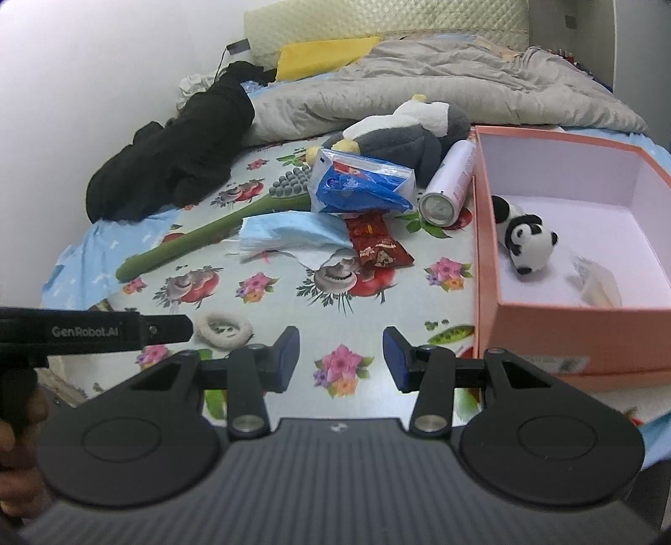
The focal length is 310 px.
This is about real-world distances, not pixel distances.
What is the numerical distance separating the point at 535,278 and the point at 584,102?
665mm

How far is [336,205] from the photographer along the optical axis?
1.326 ft

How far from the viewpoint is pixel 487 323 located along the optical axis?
21.5 cm

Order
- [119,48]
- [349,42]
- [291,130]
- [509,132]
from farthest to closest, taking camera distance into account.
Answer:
[349,42] > [119,48] > [291,130] > [509,132]

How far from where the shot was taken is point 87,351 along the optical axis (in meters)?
0.11

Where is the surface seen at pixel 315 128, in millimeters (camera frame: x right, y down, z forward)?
(-64, -335, 755)

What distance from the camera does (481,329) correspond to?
0.25m

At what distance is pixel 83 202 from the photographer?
1.05 meters

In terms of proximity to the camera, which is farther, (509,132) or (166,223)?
(166,223)

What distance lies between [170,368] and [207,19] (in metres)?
2.44

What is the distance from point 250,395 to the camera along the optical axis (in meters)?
0.07

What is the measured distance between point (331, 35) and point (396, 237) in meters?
1.78

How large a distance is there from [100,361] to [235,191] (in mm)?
440

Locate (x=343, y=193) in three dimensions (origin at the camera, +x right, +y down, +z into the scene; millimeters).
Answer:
(4, -83, 393)

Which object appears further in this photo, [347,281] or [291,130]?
[291,130]

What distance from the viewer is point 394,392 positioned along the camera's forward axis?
0.877 ft

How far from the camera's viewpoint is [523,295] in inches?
12.14

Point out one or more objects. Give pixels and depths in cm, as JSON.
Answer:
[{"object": "panda plush", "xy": [526, 243], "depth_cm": 30.0}, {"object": "pink box", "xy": [541, 323], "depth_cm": 17.1}]
